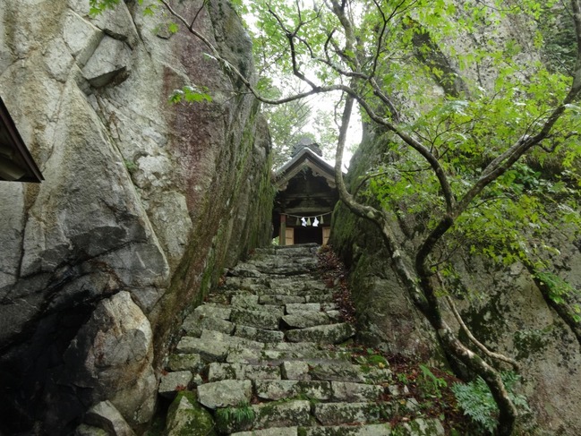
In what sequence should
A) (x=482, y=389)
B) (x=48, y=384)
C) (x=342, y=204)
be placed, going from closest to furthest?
1. (x=48, y=384)
2. (x=482, y=389)
3. (x=342, y=204)

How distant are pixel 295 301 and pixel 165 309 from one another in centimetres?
297

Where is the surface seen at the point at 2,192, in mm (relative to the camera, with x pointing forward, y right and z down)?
(3668, -3182, -277)

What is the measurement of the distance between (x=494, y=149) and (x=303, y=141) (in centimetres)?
1251

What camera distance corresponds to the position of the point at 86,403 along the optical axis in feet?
11.5

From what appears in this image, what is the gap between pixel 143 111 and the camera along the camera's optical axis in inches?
194

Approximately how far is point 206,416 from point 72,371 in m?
1.53

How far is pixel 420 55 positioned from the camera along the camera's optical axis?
363 inches

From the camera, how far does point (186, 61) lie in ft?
18.3

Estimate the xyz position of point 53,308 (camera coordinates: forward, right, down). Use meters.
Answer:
(3.73, -2.66, 1.02)

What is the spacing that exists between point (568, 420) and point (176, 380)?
17.2ft

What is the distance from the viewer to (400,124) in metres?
4.49

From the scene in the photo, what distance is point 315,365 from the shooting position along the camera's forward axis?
4797 mm

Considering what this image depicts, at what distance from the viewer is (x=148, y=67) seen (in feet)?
17.0

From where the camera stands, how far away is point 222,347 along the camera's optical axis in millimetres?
4926

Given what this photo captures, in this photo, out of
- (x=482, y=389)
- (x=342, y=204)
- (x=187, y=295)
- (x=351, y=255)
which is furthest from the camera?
(x=342, y=204)

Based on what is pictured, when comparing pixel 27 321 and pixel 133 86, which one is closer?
pixel 27 321

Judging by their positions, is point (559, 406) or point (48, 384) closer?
point (48, 384)

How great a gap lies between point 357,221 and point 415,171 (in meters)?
3.37

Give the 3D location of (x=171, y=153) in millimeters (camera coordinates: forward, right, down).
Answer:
(4996, -1790, -969)

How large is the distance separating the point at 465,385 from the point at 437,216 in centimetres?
270

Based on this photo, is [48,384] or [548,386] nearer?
[48,384]

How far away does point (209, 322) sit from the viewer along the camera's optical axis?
18.0ft
